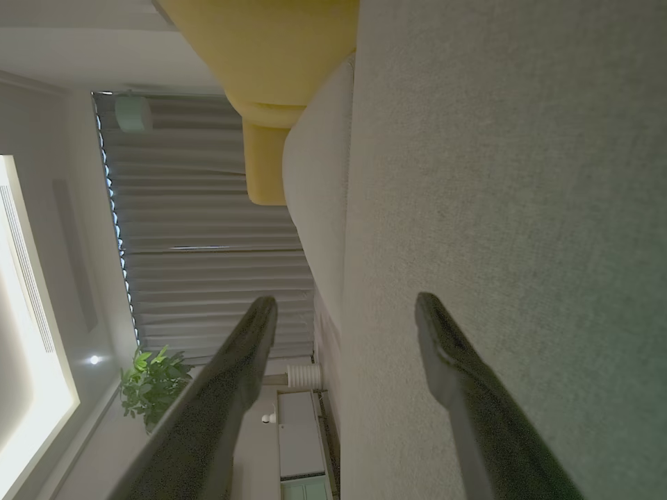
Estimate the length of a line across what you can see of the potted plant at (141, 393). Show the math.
Real span ≈ 65.9 cm
Endpoints: (125, 415), (169, 357)
Span in pixels = √((169 - 125)² + (415 - 357)²) = 73 px
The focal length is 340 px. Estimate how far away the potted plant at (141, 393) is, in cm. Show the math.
Depth = focal length · real span / span in pixels = 340 · 65.9 / 73 = 306.9 cm
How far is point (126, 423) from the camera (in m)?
3.275
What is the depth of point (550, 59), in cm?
11.2
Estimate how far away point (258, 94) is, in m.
1.275
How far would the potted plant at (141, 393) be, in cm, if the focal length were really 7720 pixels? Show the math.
Depth = focal length · real span / span in pixels = 7720 · 65.9 / 73 = 6969.2 cm
